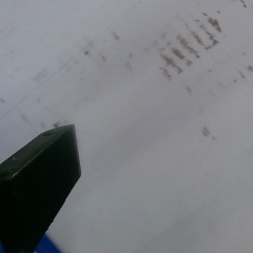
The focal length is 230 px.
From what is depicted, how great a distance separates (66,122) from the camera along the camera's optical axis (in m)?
0.233

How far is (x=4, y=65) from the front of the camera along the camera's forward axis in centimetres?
23.7

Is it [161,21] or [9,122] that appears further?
[9,122]

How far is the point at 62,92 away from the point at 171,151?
0.120m

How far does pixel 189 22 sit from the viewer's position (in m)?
0.212

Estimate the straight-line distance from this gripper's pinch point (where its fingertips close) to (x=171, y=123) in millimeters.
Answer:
111

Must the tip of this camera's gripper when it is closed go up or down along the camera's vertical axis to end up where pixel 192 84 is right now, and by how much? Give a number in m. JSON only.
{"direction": "up", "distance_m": 0.048}

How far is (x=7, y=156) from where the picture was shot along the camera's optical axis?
24.1cm

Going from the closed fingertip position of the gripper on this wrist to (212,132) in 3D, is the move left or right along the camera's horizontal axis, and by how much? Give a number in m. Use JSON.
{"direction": "right", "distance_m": 0.058}

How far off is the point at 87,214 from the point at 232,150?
15.7 cm

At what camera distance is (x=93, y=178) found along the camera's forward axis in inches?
9.17

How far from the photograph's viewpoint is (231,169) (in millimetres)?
215

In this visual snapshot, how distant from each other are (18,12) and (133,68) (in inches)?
4.74

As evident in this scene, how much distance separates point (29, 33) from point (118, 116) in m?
0.115

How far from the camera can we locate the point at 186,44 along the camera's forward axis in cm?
21.3

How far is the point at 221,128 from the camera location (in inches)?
8.40

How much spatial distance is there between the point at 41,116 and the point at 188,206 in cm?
16.9

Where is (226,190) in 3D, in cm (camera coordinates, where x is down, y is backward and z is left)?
(6.4, -21.7, -9.9)

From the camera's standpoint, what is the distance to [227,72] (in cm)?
20.9

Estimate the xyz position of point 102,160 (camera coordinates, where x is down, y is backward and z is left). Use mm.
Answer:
(34, -231, 22)

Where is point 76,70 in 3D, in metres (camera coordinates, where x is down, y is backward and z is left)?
(-0.054, -0.228, 0.047)

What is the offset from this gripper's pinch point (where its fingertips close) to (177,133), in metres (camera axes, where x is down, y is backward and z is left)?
(-0.001, -0.109, -0.024)

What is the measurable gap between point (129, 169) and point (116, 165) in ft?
0.043

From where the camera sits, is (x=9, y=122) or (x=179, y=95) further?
(x=9, y=122)
